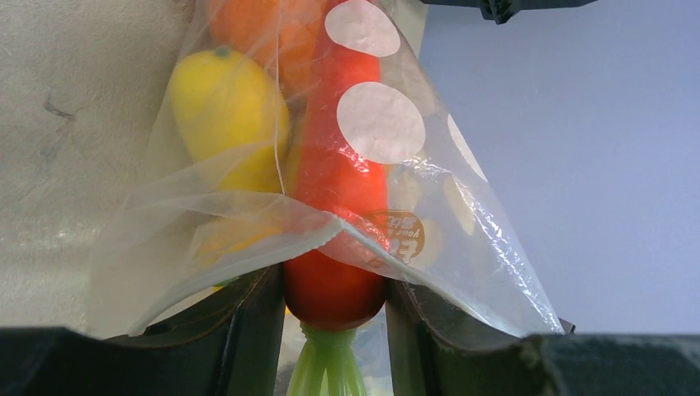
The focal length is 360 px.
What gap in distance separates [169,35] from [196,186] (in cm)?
8.4

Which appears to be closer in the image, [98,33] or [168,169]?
[98,33]

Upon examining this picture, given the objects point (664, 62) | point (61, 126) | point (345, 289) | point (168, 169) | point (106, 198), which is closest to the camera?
point (345, 289)

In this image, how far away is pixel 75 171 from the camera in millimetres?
171

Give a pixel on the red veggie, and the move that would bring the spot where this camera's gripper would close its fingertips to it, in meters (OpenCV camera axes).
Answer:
(338, 190), offset (0.002, -0.027, -0.021)

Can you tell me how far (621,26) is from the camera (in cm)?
45.2

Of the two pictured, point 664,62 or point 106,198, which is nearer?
point 106,198

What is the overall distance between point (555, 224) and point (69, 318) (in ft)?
1.798

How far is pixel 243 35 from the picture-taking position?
0.625ft

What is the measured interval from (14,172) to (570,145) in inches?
22.26

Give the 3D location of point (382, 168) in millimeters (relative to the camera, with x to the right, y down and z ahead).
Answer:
(11, -12, 137)

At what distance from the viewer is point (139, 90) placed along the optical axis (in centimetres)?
18.8

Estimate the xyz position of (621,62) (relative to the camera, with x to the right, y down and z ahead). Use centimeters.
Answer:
(34.5, -17.8, 45.6)

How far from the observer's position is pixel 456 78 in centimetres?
55.2

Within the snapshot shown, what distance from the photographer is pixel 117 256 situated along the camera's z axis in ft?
0.656

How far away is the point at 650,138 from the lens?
450 millimetres

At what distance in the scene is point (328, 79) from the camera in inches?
5.69
